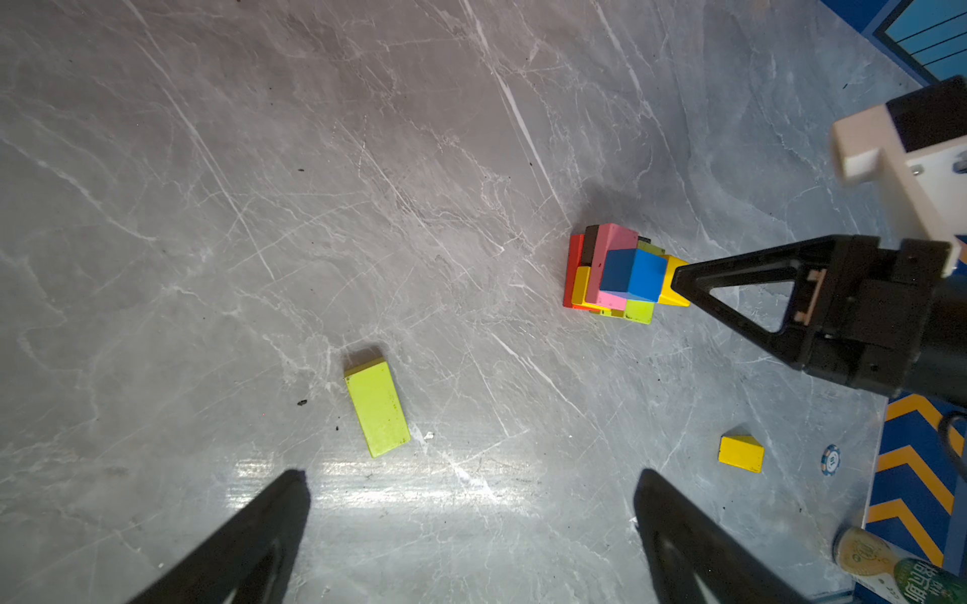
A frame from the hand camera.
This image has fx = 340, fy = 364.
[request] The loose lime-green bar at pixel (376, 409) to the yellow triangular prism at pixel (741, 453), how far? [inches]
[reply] 16 inches
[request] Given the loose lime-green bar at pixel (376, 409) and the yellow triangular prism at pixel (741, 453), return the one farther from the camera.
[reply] the yellow triangular prism
